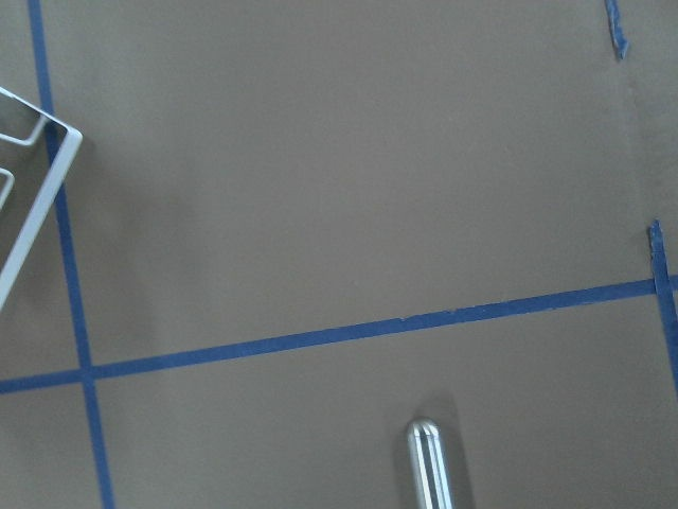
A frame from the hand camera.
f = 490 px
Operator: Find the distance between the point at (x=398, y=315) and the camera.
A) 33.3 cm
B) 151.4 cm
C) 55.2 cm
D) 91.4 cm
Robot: A
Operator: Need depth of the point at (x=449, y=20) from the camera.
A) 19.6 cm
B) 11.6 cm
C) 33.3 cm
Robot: C
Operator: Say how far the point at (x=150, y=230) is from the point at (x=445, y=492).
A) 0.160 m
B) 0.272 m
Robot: B
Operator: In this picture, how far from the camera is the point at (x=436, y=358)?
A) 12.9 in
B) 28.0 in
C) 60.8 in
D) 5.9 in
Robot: A
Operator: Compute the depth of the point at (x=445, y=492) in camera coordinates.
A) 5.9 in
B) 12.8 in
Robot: B
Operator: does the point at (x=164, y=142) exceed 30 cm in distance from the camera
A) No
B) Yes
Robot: B
